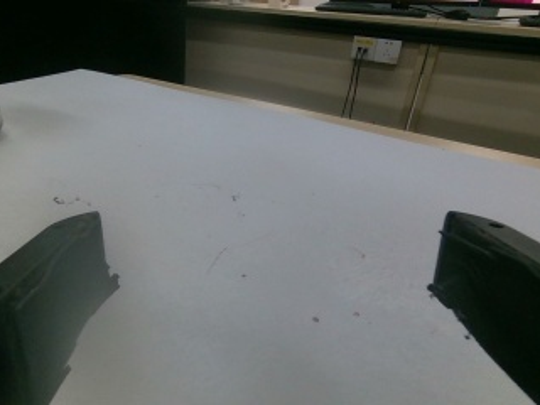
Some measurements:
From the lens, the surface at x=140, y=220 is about 24.4 cm away.
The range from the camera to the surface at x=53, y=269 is 6.4 cm.
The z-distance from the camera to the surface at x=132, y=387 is 14.4 cm.
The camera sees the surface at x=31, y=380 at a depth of 5.9 cm.
